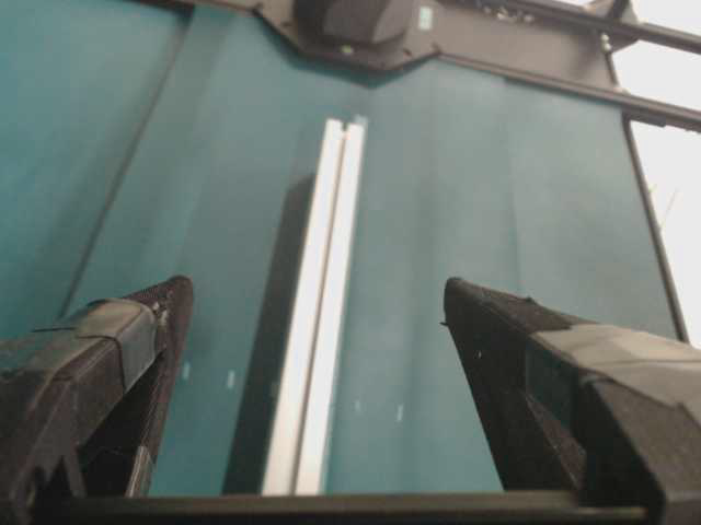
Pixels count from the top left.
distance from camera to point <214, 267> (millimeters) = 513
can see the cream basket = no
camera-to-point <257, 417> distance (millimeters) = 445
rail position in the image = <319, 340>
